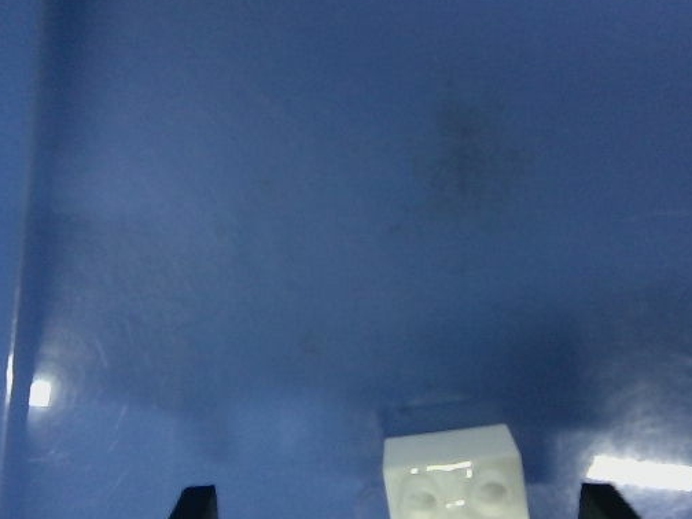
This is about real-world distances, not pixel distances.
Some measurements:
* **pixel (88, 67)–pixel (383, 302) distance:** 10.3 cm
* **Euclidean pixel (89, 21)–pixel (210, 96):** 3.8 cm
* **estimated depth of pixel (339, 349):** 17.6 cm
